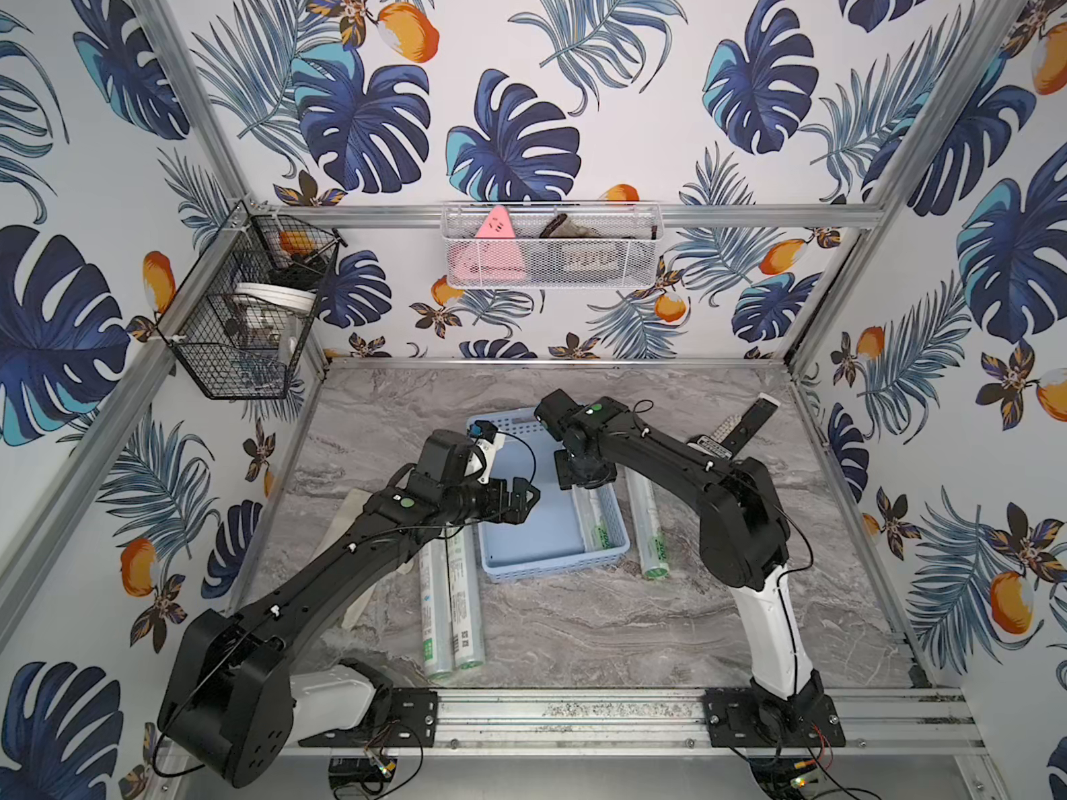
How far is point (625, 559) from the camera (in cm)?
92.5
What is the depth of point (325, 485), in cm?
102.3
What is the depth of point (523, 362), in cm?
128.3
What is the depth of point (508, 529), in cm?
94.0
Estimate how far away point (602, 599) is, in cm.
87.9
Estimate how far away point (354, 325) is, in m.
1.205
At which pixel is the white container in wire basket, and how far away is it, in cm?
(284, 319), 81.8 cm
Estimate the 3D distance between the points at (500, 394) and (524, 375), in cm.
8.6
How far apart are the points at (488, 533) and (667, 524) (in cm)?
34.6
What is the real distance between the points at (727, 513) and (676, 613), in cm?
40.5
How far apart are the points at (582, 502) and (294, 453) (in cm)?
65.6
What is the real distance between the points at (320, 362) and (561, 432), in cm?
73.6
